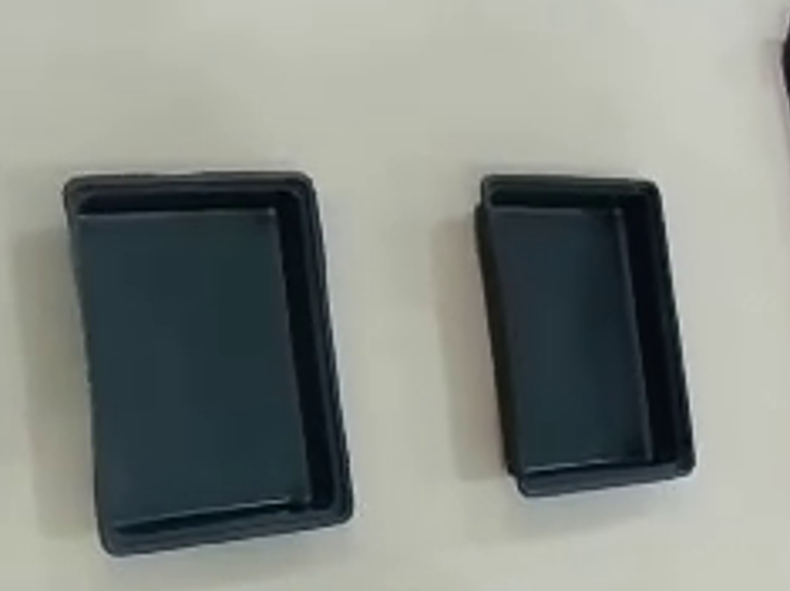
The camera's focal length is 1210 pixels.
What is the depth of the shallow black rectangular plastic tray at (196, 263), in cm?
64.2
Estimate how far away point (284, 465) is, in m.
0.656
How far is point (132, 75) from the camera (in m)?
0.631
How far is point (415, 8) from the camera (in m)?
0.698
